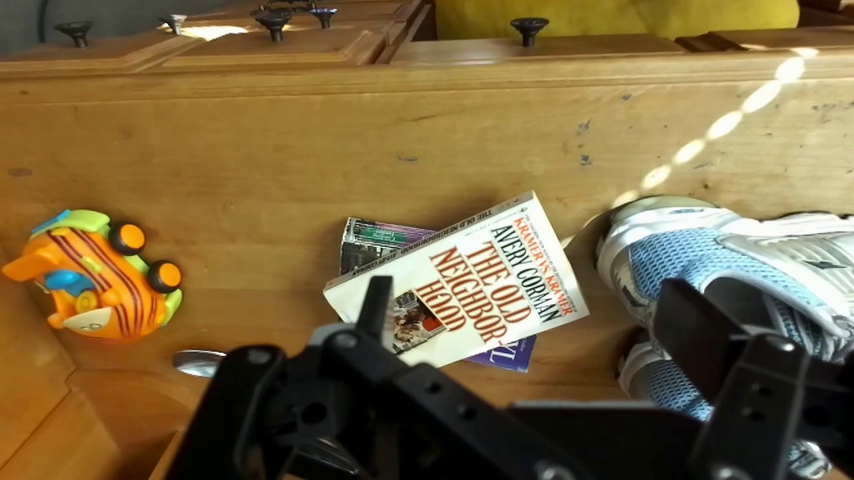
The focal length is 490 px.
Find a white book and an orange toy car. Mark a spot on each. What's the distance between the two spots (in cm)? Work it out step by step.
White book: pixel (488, 291), depth ≈ 36.7 cm
Orange toy car: pixel (117, 295), depth ≈ 39.0 cm
Offset across the image ≈ 29.3 cm
Depth offset = 39.0 − 36.7 = 2.3 cm
Distance = √(offset across the image² + depth offset²) = √(29.3² + 2.3²) = 29.4 cm
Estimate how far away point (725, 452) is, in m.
0.073
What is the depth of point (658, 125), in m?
0.339
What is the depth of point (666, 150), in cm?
34.8
